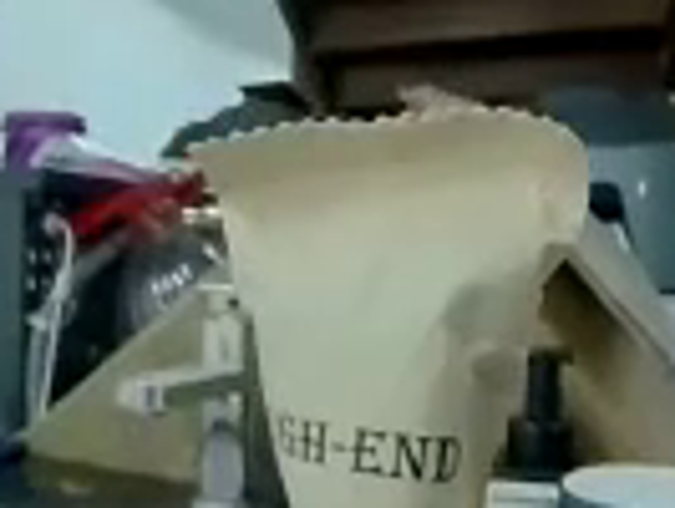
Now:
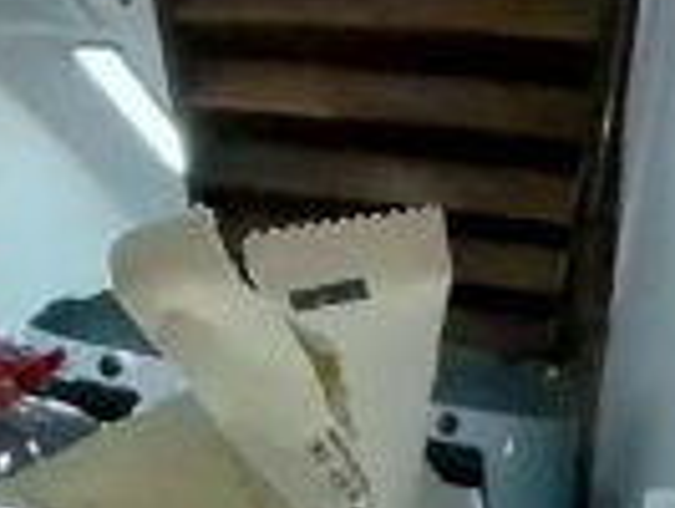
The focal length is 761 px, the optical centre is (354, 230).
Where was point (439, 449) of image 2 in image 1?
[586, 187]
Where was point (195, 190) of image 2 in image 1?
[284, 0]
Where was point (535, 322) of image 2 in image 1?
[646, 54]
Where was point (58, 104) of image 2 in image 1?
out of view
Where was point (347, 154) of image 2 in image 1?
out of view
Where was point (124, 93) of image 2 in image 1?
out of view
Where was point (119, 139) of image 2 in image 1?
out of view
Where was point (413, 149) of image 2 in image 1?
out of view
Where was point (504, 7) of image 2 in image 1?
out of view
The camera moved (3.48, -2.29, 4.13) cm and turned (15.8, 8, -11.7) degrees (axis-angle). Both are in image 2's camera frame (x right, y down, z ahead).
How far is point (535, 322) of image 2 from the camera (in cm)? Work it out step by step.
Same point in image 1: (646, 54)
Lens distortion: too large to triangulate
Depth ≈ 253.7 cm
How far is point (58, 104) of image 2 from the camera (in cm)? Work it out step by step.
Same point in image 1: out of view, so can't triangulate
Depth ≈ 364.0 cm
